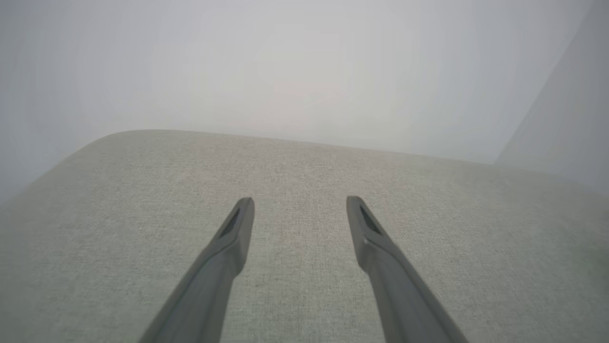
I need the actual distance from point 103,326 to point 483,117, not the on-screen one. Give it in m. approx 0.846 meters
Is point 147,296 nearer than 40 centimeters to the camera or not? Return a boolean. true
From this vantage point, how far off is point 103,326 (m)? 0.154 meters from the camera.
